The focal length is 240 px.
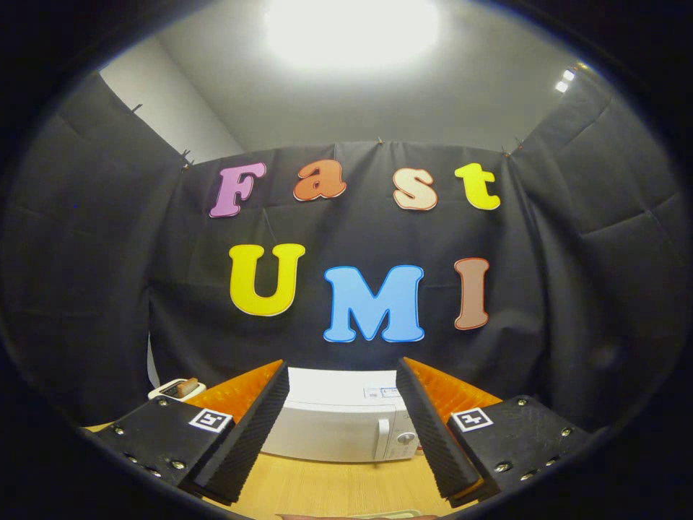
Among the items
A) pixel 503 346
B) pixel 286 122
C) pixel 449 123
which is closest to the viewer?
pixel 503 346

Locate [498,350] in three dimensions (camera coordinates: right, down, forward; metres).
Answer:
(0.562, 0.375, 0.680)

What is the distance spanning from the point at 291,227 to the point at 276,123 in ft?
6.71

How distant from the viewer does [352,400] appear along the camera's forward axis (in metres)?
0.44

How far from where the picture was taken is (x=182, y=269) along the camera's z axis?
83.3cm

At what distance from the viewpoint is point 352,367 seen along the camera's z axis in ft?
2.38

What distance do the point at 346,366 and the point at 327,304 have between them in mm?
256

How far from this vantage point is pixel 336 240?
851 mm

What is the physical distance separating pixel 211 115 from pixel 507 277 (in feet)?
9.50

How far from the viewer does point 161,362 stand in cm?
72.1

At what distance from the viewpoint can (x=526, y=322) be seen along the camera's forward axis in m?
0.67

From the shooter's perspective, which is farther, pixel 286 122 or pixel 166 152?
pixel 286 122

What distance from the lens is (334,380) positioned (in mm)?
568

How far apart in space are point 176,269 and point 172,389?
0.58 m

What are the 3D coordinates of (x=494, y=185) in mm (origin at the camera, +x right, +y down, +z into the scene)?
(672, -399, 880)

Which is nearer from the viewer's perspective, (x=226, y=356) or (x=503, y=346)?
(x=503, y=346)

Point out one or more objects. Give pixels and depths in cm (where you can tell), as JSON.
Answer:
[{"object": "wooden table", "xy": [325, 491]}, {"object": "white plate", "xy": [170, 390], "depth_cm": 44.7}, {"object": "vertical handle", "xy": [382, 438], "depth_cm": 34.8}, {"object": "bright ceiling lamp", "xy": [350, 29]}, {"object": "white microwave", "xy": [343, 426], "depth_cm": 36.5}]

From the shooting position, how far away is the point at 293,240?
2.850ft
